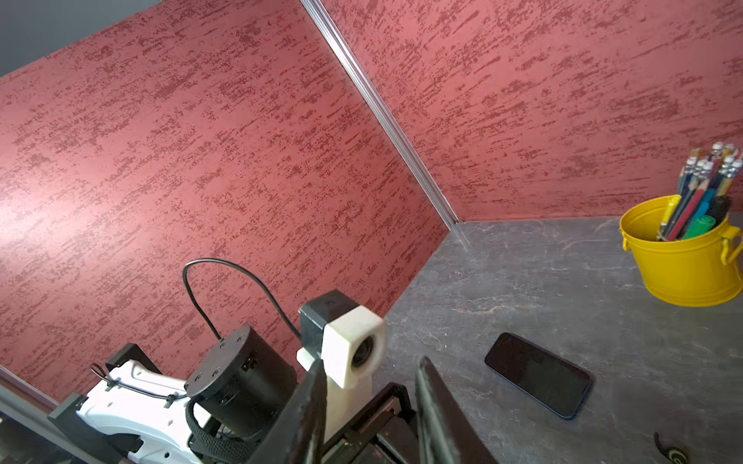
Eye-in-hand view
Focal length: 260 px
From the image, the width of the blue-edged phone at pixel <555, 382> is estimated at 7 cm.
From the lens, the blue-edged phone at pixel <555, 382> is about 39 cm away.
